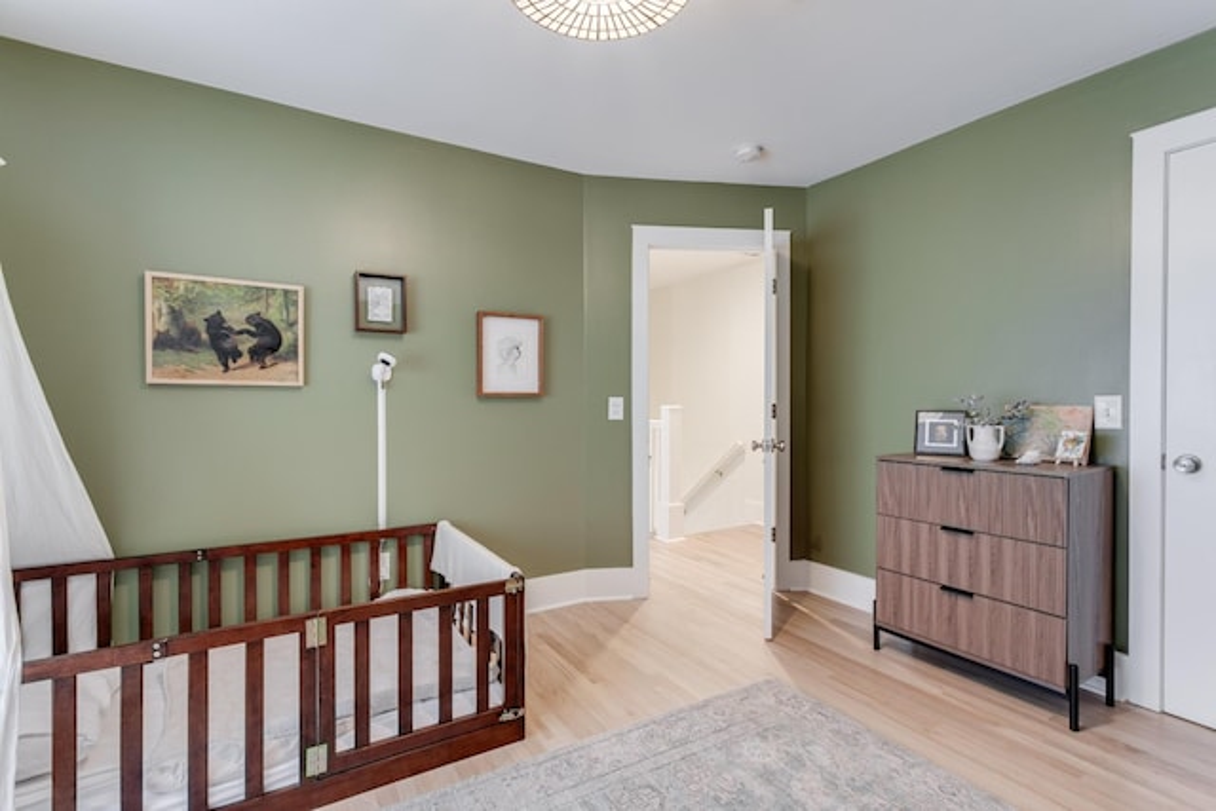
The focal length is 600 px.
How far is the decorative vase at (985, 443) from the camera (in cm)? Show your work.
Edge pixels: (966, 441), (1005, 441)
Physical size ≈ 16.4 cm
Size in pixels = 1005 - 966 = 39 px
Depth = focal length · physical size / size in pixels = 600 · 16.4 / 39 = 252.3 cm
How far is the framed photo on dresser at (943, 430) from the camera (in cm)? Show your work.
Edge pixels: (914, 433), (965, 433)
Physical size ≈ 23.8 cm
Size in pixels = 965 - 914 = 51 px
Depth = focal length · physical size / size in pixels = 600 · 23.8 / 51 = 280.0 cm
